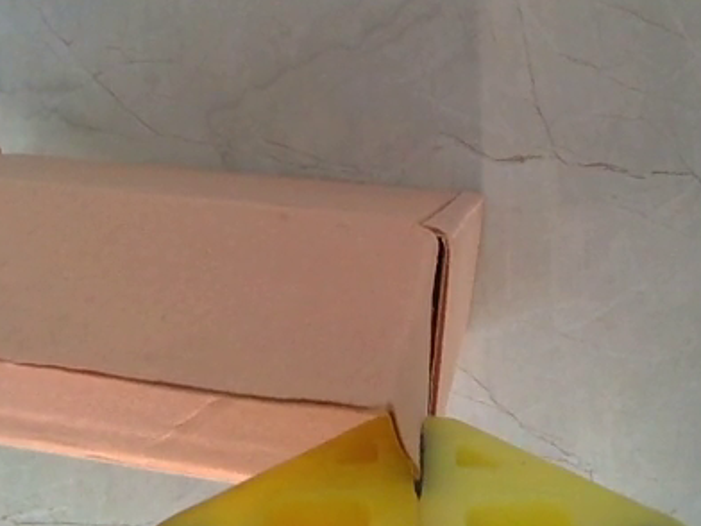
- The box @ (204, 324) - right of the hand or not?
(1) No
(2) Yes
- 1
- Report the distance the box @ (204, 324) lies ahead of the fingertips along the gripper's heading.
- 1.9 centimeters
